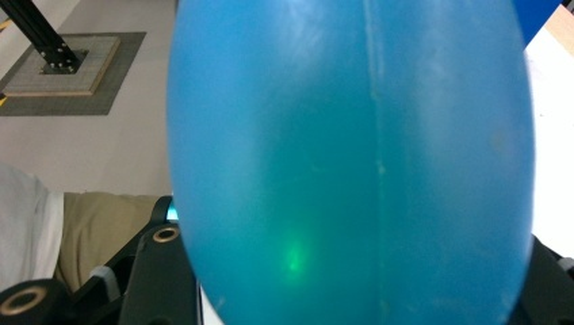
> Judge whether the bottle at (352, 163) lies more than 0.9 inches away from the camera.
Yes.
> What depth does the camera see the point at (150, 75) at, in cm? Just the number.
131.7
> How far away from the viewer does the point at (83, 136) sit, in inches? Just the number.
44.3
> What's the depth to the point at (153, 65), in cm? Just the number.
135.8
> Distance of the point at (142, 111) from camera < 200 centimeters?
Yes.
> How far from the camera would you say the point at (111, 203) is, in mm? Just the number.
415
